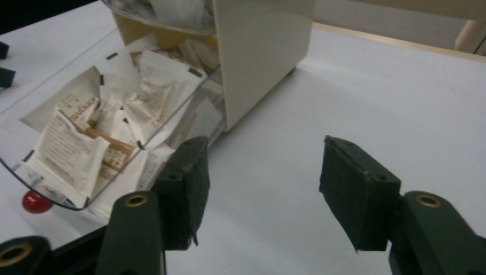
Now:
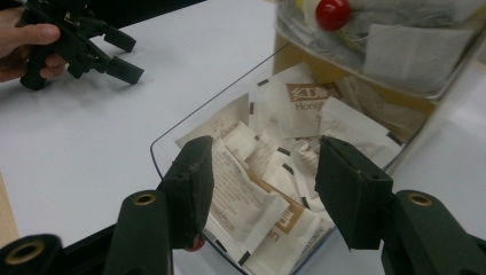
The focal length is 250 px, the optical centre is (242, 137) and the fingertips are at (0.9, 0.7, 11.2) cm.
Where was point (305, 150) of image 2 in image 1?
[133, 100]
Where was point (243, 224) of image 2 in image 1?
[80, 173]
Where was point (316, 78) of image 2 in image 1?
[161, 45]
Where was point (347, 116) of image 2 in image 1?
[159, 62]
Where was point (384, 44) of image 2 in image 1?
out of view
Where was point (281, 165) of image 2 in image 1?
[122, 120]
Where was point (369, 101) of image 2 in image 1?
[204, 55]
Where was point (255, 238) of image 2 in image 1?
[91, 183]
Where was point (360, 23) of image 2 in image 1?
out of view
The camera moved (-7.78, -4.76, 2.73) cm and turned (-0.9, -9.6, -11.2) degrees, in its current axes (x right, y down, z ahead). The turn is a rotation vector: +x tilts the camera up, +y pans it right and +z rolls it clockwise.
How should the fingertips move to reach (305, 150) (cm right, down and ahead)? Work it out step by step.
Match in image 1: (133, 100)
Lens distortion: small
With the camera's turn undone = (133, 100) rotated by (0.9, 9.6, 11.2) degrees = (188, 83)
Disparity in x = 188 - 305 = -117 px
Pixels from centre = 188 - 242 = -54 px
Depth = (focal length * move right - pixels from centre * move ahead) / disparity = (250 * (-7.78) - (-54) * 2.73) / (-117) = (-1945 - (-147.42)) / (-117) = -1797.58 / (-117) = 15.4 cm
Right of the camera = (x - centre x) * depth / focal length = (305 - 242) * 15.4 / 250 = 3.9 cm
Down from the camera = (y - centre y) * depth / focal length = (150 - 137) * 15.4 / 250 = 0.8 cm
Offset = (right, down, depth) - fingertips = (3.9, 0.8, 15.4) - (0.9, 0.7, 11.2) = (3.0, 0.1, 4.2) cm
Between the fingers? no
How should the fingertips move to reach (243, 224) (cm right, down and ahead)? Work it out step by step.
Match in image 1: (80, 173)
Lens distortion: small
With the camera's turn undone = (80, 173) rotated by (0.9, 9.6, 11.2) degrees = (131, 141)
Disparity in x = 131 - 243 = -112 px
Pixels from centre = 131 - 242 = -111 px
Depth = (focal length * move right - pixels from centre * move ahead) / disparity = (250 * (-7.78) - (-111) * 2.73) / (-112) = (-1945 - (-303.03)) / (-112) = -1641.97 / (-112) = 14.7 cm
Right of the camera = (x - centre x) * depth / focal length = (243 - 242) * 14.7 / 250 = 0.1 cm
Down from the camera = (y - centre y) * depth / focal length = (224 - 137) * 14.7 / 250 = 5.1 cm
Offset = (right, down, depth) - fingertips = (0.1, 5.1, 14.7) - (0.9, 0.7, 11.2) = (-0.8, 4.4, 3.5) cm
Between the fingers? no
